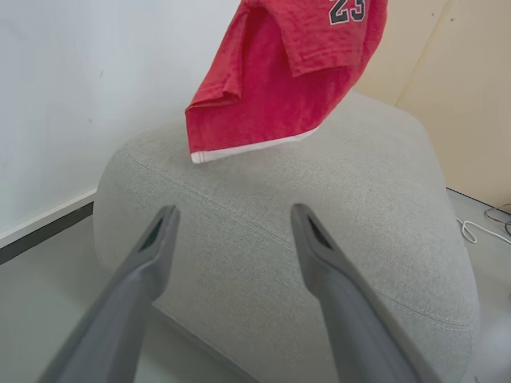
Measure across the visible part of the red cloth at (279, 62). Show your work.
Physical size ≈ 15.0 cm
Edges: (225, 35), (344, 95)
Size in pixels = √((344 − 225)² + (95 − 35)²) = 133 px
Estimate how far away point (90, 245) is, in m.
0.646
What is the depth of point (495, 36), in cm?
110.0
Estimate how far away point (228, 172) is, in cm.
38.1
